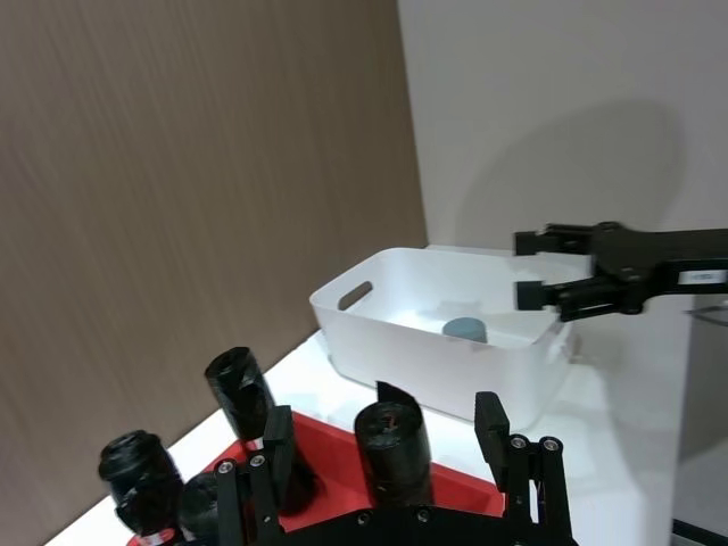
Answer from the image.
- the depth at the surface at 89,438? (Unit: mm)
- 457 mm.
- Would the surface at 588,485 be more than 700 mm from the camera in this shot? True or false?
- false
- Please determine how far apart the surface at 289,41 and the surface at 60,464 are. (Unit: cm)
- I'd say 57.5 cm.
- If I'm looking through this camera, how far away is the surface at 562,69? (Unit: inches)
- Estimated at 27.5 in.
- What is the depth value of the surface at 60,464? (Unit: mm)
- Around 438 mm.
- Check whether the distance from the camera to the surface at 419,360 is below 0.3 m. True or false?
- false
